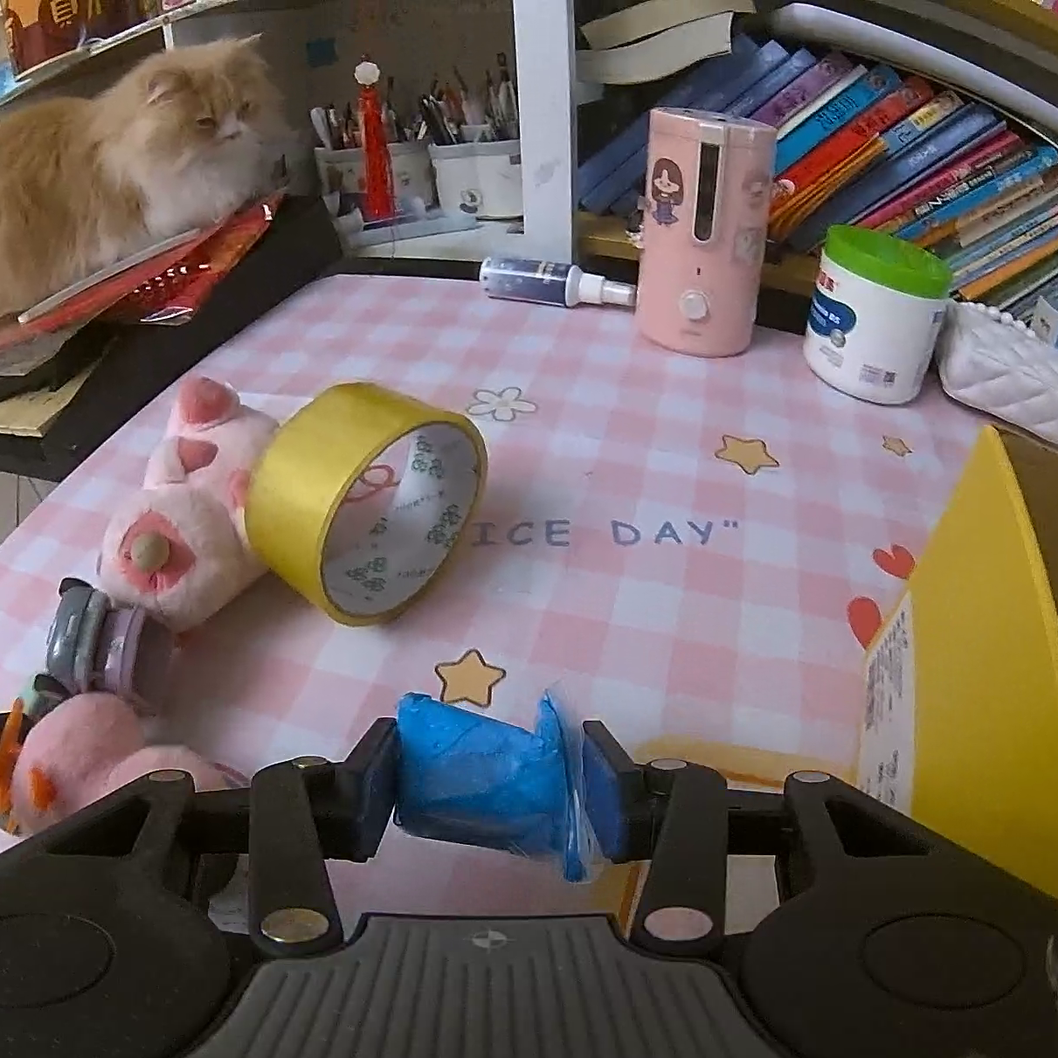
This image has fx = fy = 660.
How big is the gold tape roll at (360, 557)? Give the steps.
True size ≈ 8.0 cm
Edges: (301, 594), (420, 402)
Size in the image = √((420 - 301)² + (594 - 402)²) = 226 px
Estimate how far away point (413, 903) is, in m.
0.184
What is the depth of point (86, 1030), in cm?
3.7
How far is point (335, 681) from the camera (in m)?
0.243
